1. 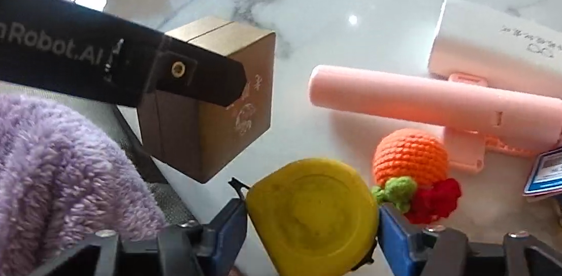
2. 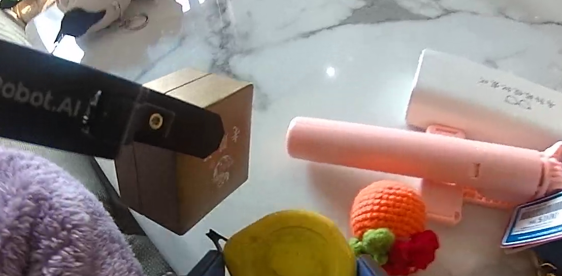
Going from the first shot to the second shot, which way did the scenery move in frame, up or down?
Down.
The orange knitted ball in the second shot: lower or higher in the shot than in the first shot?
Lower.
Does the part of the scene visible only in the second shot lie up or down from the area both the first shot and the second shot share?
Up.
